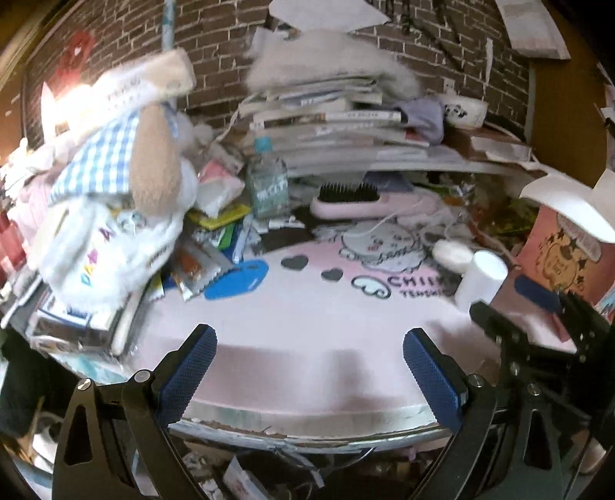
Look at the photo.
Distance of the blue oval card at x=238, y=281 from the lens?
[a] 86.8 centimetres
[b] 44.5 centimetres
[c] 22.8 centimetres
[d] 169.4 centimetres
[c]
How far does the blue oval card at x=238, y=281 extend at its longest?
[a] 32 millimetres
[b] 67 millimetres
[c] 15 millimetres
[b]
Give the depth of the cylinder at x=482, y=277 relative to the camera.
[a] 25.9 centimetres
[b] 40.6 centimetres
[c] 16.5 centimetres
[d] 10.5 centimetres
[c]
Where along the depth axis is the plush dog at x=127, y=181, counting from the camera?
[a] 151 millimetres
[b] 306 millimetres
[a]
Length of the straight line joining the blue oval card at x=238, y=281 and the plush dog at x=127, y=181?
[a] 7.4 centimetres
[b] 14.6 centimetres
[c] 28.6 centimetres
[b]
